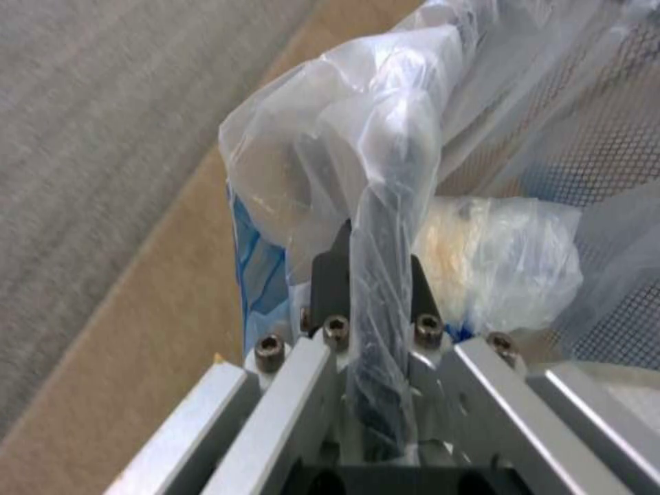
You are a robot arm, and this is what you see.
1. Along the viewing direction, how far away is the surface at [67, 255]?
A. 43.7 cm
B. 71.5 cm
A. 43.7 cm
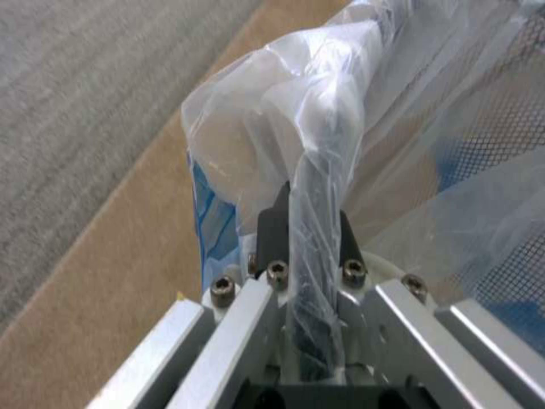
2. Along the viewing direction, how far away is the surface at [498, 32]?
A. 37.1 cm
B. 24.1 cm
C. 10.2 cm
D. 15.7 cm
D. 15.7 cm
